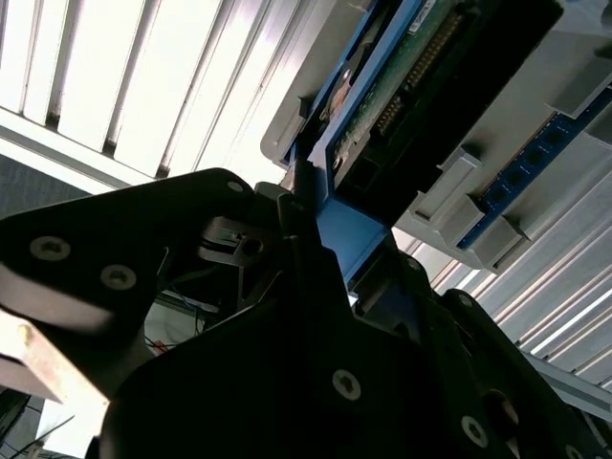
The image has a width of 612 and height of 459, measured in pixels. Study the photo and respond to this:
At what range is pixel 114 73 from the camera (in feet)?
0.78

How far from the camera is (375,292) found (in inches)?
4.69

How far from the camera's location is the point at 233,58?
0.23 metres

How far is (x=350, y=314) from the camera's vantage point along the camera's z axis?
0.08 metres

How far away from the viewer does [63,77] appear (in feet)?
0.79

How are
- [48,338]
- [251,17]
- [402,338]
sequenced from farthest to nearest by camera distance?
1. [251,17]
2. [402,338]
3. [48,338]

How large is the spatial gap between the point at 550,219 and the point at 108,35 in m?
0.33

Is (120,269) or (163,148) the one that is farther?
(163,148)

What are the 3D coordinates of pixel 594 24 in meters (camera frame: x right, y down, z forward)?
(0.088, -0.062, 0.114)

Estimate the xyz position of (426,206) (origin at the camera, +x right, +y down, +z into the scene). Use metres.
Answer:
(0.087, -0.015, 0.269)

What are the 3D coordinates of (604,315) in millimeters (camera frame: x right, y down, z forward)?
(272, 80, 340)

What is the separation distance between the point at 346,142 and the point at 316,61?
0.12m

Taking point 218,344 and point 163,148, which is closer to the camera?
point 218,344

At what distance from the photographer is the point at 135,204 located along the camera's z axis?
0.09 metres

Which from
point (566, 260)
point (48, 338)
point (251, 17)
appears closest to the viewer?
point (48, 338)

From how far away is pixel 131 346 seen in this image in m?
0.07

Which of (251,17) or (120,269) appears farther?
(251,17)

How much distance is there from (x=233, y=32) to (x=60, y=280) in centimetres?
20.4

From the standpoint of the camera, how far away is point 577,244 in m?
0.30

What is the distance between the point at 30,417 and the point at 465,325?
2255 millimetres

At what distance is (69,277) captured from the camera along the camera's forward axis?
65mm

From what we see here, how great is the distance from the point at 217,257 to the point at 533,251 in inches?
11.29

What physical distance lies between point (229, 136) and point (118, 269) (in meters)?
0.20
